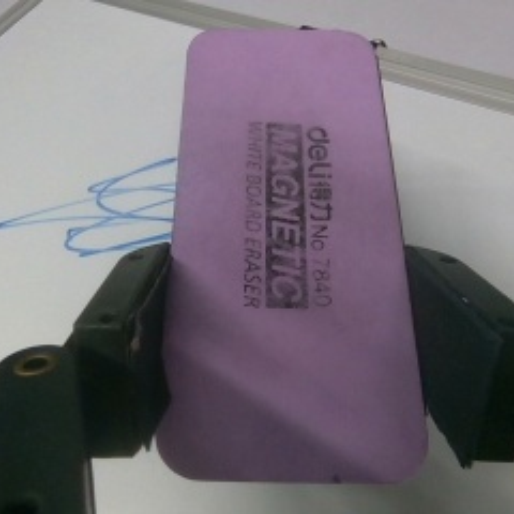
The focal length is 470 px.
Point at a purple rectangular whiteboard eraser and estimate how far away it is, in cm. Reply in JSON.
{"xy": [294, 410], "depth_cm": 8.4}
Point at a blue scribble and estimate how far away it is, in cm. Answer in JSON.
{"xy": [118, 219], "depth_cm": 20.7}
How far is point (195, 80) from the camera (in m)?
0.12
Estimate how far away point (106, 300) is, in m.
0.08
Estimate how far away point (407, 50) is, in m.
0.23
